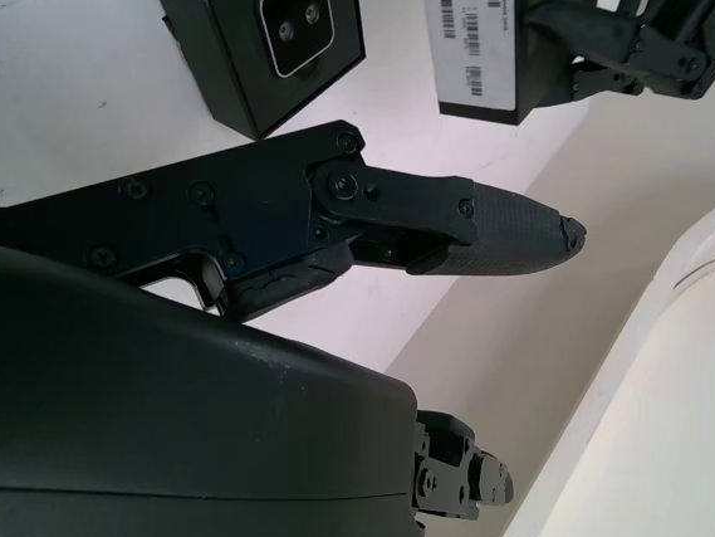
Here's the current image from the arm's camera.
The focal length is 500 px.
Operator: Kindly provide the distance between the surface at (44, 74) and the surface at (250, 430). (in cm)
Robot: ~19.9 cm.
Operator: Need depth of the surface at (220, 395) from the camera. (in cm)
Robot: ~6.5 cm.
Operator: In terms of depth, which comes first from the camera: the surface at (319, 375) or the surface at (44, 74)?
Robot: The surface at (319, 375).
Operator: Estimate depth: the surface at (365, 279). (in cm)
Robot: ~50.1 cm.
Operator: Relative to the surface at (211, 382), how far back does the surface at (314, 174) sit? (in cm)
Robot: ~2.3 cm.
